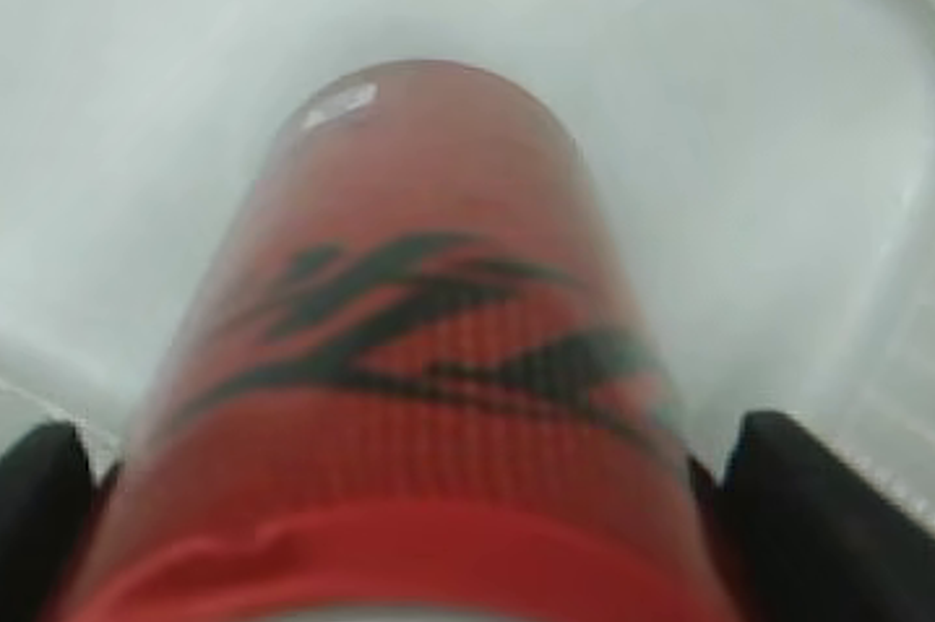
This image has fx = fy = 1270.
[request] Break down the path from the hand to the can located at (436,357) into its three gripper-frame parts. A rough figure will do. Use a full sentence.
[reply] Your fingertips get to the can located at (436,357) if you move the hand 1mm right, 30mm up and 22mm back.
